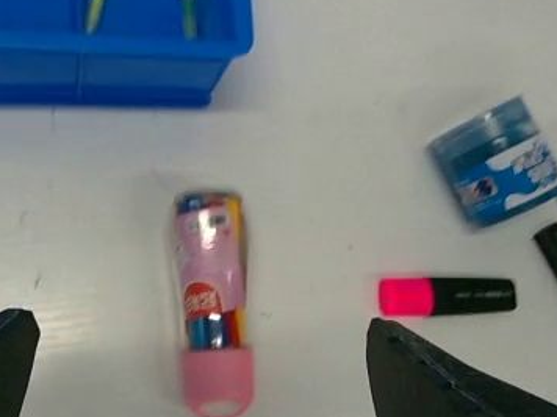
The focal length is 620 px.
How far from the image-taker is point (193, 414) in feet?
1.195

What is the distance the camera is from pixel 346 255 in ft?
1.392

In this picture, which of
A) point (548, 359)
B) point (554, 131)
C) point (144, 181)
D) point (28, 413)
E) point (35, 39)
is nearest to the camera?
point (35, 39)

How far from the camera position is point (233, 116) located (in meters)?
0.421

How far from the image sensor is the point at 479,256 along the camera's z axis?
46.0 centimetres

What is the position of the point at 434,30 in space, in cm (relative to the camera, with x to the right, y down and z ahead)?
(11.8, -13.5, 49.5)

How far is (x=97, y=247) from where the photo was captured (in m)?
0.369

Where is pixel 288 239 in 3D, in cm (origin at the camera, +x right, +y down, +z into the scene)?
(0.6, 2.1, 41.3)

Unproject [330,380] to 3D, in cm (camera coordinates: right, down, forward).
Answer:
(3.4, 11.3, 40.0)

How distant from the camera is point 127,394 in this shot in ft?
1.162

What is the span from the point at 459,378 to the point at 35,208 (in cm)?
31.6

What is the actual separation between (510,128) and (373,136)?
0.091 meters

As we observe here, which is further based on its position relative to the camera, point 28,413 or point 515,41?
point 515,41

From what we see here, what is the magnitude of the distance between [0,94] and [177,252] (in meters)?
0.142

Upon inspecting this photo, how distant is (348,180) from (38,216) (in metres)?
0.209

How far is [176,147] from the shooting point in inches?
15.81

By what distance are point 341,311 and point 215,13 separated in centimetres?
20.6

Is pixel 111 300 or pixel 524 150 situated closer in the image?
pixel 111 300

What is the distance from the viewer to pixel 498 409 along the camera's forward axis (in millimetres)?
88

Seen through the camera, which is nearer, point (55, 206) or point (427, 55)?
point (55, 206)

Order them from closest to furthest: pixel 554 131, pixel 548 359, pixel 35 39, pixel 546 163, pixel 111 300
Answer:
1. pixel 35 39
2. pixel 111 300
3. pixel 546 163
4. pixel 548 359
5. pixel 554 131

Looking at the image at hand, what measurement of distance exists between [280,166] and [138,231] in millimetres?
108

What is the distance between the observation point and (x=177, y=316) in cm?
37.6
